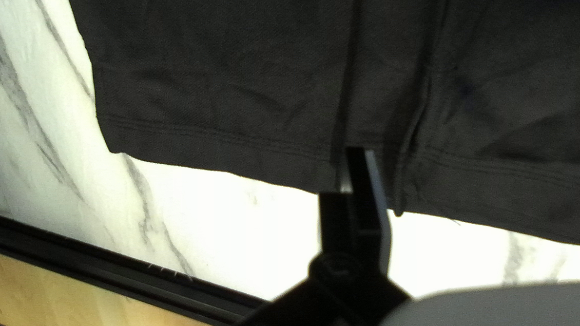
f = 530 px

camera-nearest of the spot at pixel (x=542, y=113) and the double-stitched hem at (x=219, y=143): the spot at pixel (x=542, y=113)
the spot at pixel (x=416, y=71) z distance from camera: 7.5 inches
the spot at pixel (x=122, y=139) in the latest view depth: 10.2 inches
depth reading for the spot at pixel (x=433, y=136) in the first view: 8.0 inches
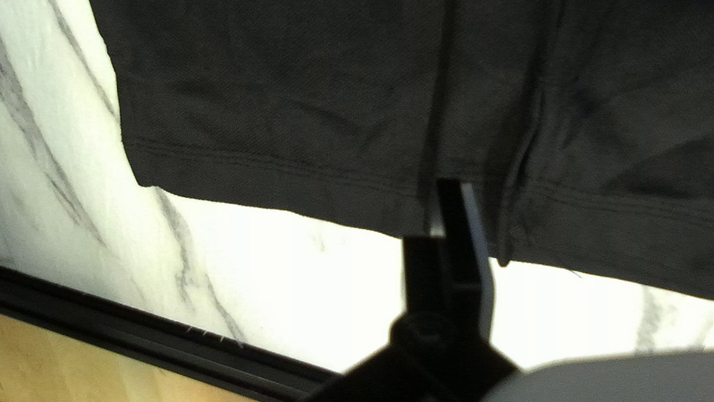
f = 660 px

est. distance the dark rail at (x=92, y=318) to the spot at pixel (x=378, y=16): 8.8 inches
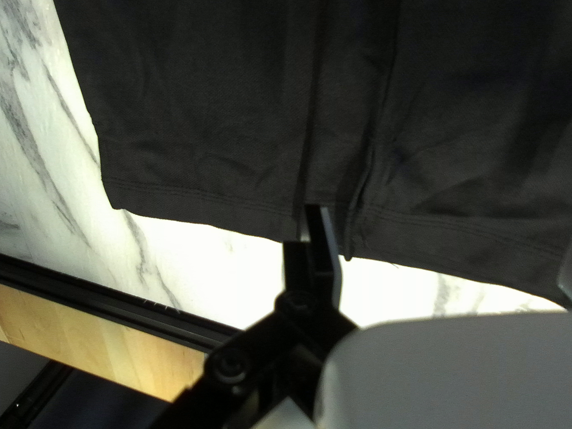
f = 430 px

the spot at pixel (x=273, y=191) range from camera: 8.8 inches
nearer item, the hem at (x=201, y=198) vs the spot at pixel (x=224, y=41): the spot at pixel (x=224, y=41)
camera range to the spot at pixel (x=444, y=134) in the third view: 7.1 inches
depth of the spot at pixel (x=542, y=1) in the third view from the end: 6.4 inches
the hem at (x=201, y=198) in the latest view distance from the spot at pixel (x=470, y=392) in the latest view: 7.6 inches
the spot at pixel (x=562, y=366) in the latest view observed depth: 2.7 inches
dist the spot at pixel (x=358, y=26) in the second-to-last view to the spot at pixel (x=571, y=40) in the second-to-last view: 2.4 inches
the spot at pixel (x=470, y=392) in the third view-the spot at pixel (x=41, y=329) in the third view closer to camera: the spot at pixel (x=470, y=392) in the third view
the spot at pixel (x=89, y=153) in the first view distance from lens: 11.1 inches
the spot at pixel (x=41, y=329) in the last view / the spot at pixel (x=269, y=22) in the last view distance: 15.2 inches
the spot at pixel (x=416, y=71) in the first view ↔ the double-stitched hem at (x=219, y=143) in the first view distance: 3.8 inches
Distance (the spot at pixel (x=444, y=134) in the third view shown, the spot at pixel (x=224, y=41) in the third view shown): 4.0 inches
